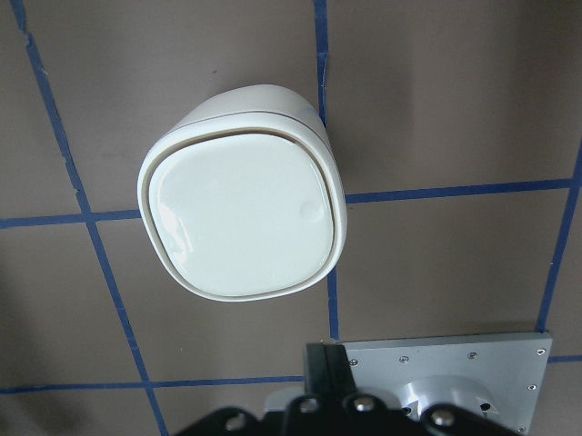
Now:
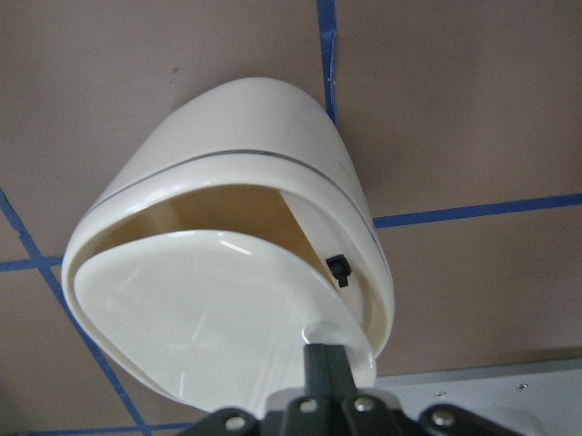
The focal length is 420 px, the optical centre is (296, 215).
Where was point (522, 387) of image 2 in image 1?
[472, 356]
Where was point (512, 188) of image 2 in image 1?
[454, 176]
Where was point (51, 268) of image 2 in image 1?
[96, 223]
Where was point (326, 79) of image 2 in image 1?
[320, 85]
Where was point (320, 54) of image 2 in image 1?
[316, 67]
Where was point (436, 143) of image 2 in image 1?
[397, 137]
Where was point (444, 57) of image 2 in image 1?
[402, 75]
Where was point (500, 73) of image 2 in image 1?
[441, 88]
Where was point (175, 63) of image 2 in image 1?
[214, 67]
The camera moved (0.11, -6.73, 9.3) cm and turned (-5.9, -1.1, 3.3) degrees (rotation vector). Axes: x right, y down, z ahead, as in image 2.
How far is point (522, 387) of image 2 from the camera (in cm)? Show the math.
In image 1: (472, 356)
Lens distortion: small
With the camera's turn undone = (472, 356) rotated by (5.9, 1.1, -3.3) degrees = (483, 300)
Parallax in y = 300 − 387 = -87 px
Pixels from centre = 300 − 215 = 85 px
Depth = (focal length × move down − pixels from centre × move ahead) ÷ parallax = (420 × (-6.73) − 85 × 9.3) ÷ (-87) = (-2826.6 − 790.5) ÷ (-87) = -3617.1 ÷ (-87) = 41.6 cm
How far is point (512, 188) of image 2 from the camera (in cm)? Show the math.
In image 1: (454, 176)
Lens distortion: small
With the camera's turn undone = (454, 176) rotated by (5.9, 1.1, -3.3) degrees = (462, 122)
Parallax in y = 122 − 188 = -66 px
Pixels from centre = 122 − 215 = -93 px
Depth = (focal length × move down − pixels from centre × move ahead) ÷ parallax = (420 × (-6.73) − (-93) × 9.3) ÷ (-66) = (-2826.6 − (-864.9)) ÷ (-66) = -1961.7 ÷ (-66) = 29.7 cm
